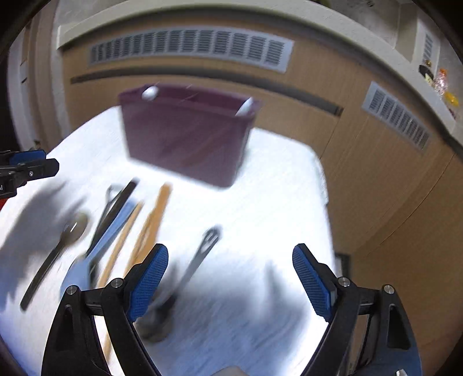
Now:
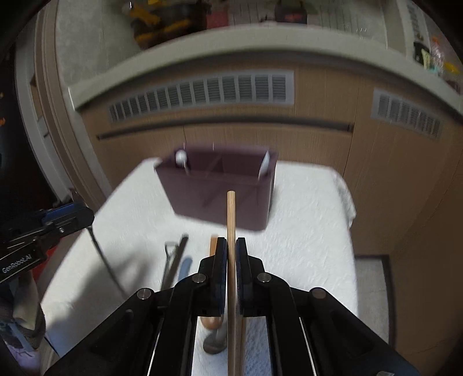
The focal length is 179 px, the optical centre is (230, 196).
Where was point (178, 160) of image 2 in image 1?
[145, 94]
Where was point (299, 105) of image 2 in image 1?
[290, 74]
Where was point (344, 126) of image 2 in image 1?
[333, 108]
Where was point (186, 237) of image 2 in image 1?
[135, 182]
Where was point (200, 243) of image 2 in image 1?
[150, 190]
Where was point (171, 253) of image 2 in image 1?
[113, 197]
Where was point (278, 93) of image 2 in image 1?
[271, 58]
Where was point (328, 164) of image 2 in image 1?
[307, 143]
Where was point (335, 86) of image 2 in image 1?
[332, 66]
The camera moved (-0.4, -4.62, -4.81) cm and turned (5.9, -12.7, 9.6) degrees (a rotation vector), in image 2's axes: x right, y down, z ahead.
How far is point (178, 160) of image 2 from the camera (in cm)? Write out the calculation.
In image 1: (145, 94)
Lens distortion: too large to triangulate
Depth by eye ≈ 30.9 cm
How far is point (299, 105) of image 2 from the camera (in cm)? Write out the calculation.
In image 1: (290, 74)
Lens distortion: too large to triangulate
Depth by eye ≈ 33.9 cm
